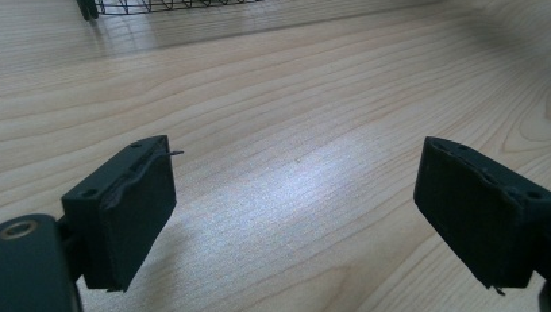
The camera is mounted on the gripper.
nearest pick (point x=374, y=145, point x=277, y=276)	point x=277, y=276
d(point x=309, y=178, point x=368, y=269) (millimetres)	48
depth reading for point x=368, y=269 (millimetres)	124
